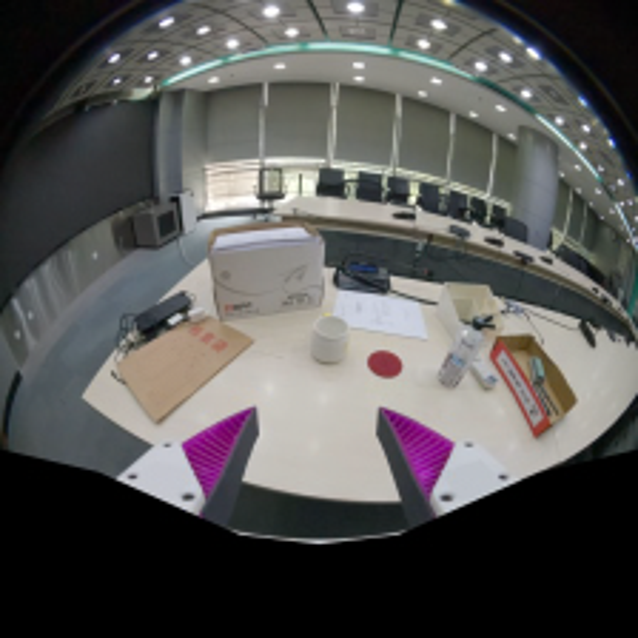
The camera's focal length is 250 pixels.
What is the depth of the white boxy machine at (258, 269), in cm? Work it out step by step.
Actual size ≈ 31.4 cm
Opposite edges: (211, 275), (324, 261)
Apparent size = √((324 - 211)² + (275 - 261)²) = 114 px
Distance from the camera = focal length × actual size / apparent size = 250 × 31.4 / 114 = 68.9 cm
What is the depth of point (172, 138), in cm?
284.2
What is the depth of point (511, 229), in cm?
265.3
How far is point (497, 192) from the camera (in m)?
4.384
